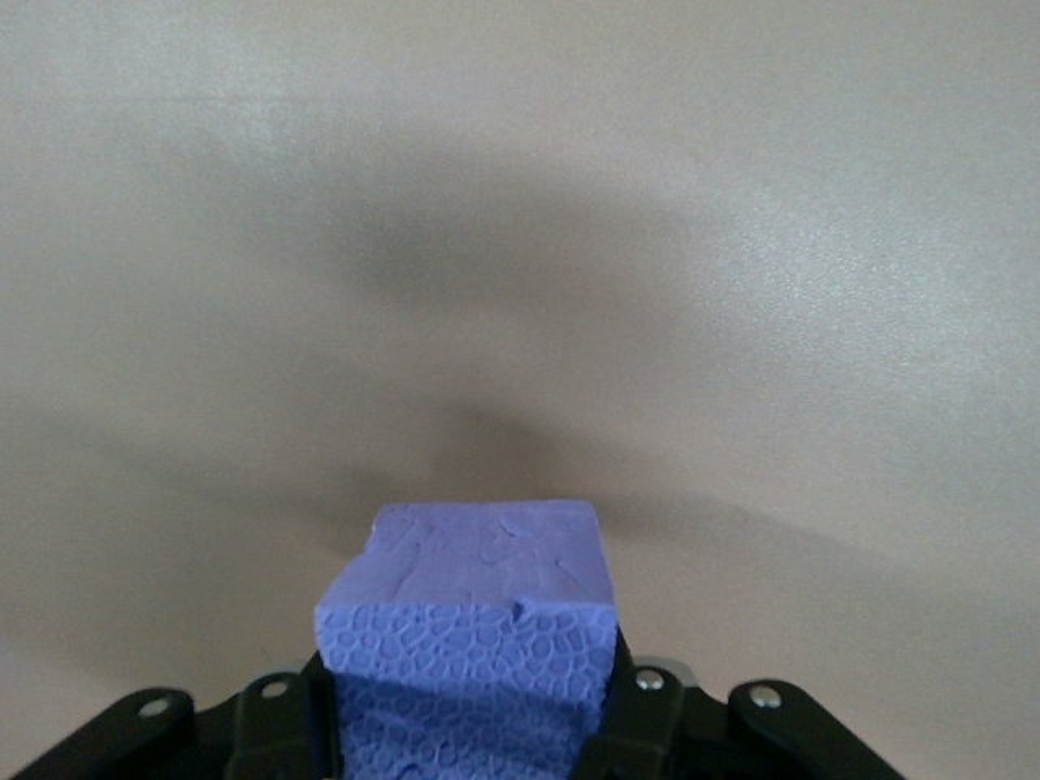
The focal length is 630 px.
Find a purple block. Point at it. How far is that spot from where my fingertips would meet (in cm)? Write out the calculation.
Where the fingertips would meet: at (482, 621), depth ≈ 16.4 cm
Purple block: at (467, 632), depth ≈ 11.3 cm
Forward = object depth - fingertip depth = 11.3 - 16.4 = -5.1 cm
Right of the fingertips ≈ 0.1 cm
Down from the fingertips ≈ -1.7 cm
Total distance = √(forward² + right² + down²) = √((-5.1)² + 0.1² + (-1.7)²) = 5.4 cm
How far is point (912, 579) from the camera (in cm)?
20.7
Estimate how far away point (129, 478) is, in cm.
25.5
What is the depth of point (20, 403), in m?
0.26
